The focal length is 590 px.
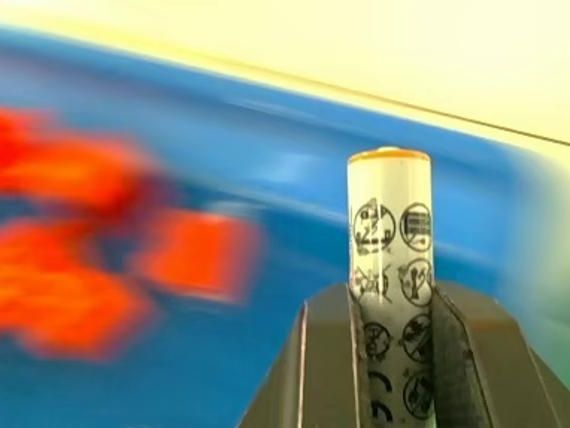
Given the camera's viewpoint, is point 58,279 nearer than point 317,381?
No

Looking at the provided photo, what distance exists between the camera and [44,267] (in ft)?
0.74

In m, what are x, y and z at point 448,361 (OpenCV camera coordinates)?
(0.022, 0.020, 0.078)

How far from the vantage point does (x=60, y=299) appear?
0.22m

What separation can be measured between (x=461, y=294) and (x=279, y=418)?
3.6cm

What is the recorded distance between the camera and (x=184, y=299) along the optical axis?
0.22 metres

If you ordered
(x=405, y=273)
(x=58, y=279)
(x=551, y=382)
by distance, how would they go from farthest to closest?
(x=58, y=279), (x=405, y=273), (x=551, y=382)

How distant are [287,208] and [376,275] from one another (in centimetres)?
14.0

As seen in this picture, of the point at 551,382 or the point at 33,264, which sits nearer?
the point at 551,382

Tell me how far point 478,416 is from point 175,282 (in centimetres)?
17.0

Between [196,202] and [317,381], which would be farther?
[196,202]

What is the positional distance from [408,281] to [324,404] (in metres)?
0.03

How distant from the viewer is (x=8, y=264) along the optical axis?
22.7 centimetres

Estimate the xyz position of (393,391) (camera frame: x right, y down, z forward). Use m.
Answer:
(0.016, 0.027, 0.087)

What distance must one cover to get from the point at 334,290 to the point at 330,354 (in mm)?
20

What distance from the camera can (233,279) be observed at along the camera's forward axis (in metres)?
0.22

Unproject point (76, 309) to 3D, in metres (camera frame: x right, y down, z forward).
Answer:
(-0.077, 0.036, 0.218)

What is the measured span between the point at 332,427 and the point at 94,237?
187mm

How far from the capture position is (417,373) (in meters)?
0.09

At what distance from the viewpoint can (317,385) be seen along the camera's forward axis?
6.7cm

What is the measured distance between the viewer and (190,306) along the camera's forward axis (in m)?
0.22

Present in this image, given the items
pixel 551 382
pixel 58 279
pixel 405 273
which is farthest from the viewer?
pixel 58 279

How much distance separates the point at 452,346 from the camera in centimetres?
7.7
